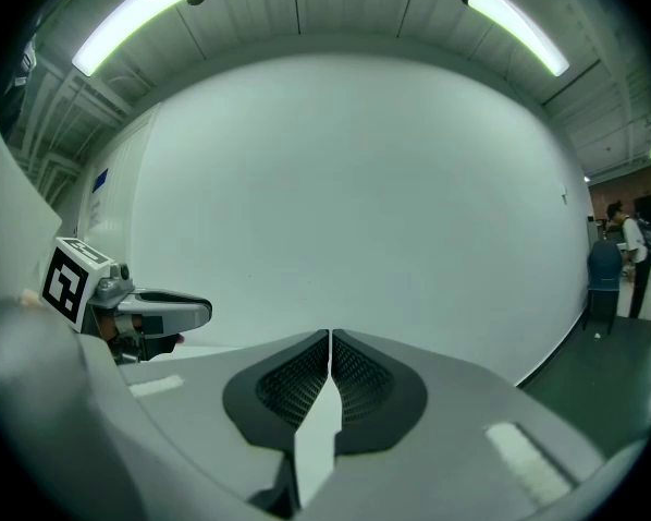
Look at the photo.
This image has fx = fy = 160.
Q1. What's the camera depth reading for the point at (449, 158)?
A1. 50.4 centimeters

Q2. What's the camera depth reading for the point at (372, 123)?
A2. 51.4 centimeters

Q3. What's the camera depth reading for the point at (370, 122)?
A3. 51.4 centimeters

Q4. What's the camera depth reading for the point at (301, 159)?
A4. 51.7 centimeters

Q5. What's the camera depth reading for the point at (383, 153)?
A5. 51.1 centimeters

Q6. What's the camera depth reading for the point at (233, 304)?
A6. 50.9 centimeters

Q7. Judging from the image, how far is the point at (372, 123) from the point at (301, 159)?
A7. 32.6 centimeters

